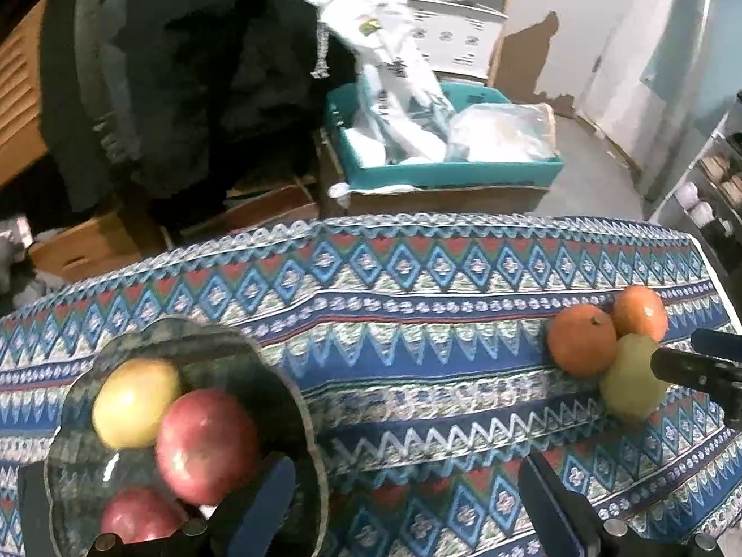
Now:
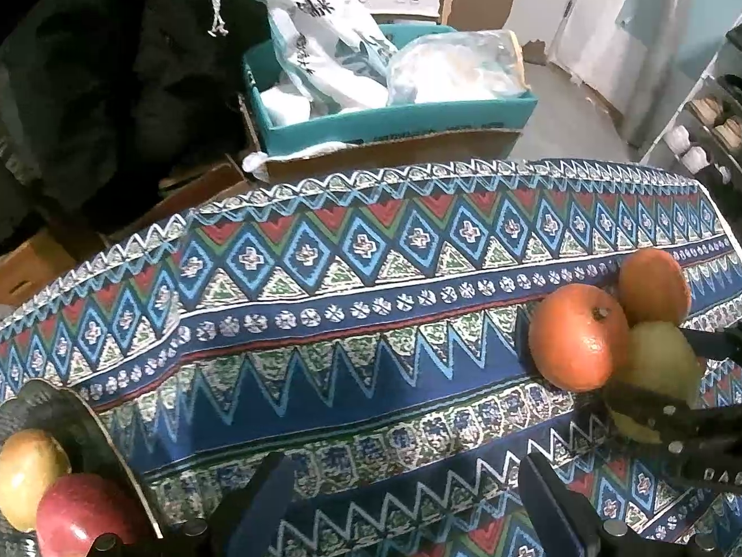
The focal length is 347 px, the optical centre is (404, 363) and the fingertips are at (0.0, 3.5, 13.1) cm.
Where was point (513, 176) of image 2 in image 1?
[542, 228]
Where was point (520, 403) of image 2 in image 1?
[540, 382]
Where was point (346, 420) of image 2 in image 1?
[429, 374]
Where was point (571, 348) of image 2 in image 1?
[578, 345]
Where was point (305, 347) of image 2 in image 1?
[404, 325]
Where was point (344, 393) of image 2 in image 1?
[427, 358]
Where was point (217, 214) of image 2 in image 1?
[338, 227]
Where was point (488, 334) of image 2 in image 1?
[520, 334]
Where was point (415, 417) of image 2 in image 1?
[472, 380]
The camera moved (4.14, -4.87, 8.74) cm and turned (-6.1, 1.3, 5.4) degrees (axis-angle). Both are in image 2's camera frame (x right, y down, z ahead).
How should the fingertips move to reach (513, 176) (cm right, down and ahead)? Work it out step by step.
In image 1: (542, 228)
Lens distortion: too large to triangulate
Depth ≈ 22.6 cm
Right of the camera ≈ 8.3 cm
Down from the camera ≈ -14.1 cm
Offset = (right, down, depth) - fingertips = (8.3, -14.1, 22.6) - (0.0, 3.5, 13.1) = (8.3, -17.6, 9.5) cm
Between the fingers? no
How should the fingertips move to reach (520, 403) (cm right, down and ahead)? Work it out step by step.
In image 1: (540, 382)
Lens distortion: small
With the camera's turn undone = (540, 382) rotated by (6.1, -1.3, -5.4) degrees = (531, 333)
Disparity in y = 333 - 403 = -70 px
Pixels from centre = 333 - 363 = -30 px
Depth = (focal length · move down - pixels from centre · move ahead) / disparity = (347 · (-4.87) - (-30) · 8.74) / (-70) = (-1689.89 - (-262.2)) / (-70) = -1427.69 / (-70) = 20.4 cm
Right of the camera ≈ 7.1 cm
Down from the camera ≈ 2.5 cm
Offset = (right, down, depth) - fingertips = (7.1, 2.5, 20.4) - (0.0, 3.5, 13.1) = (7.1, -1.0, 7.3) cm
Between the fingers? no
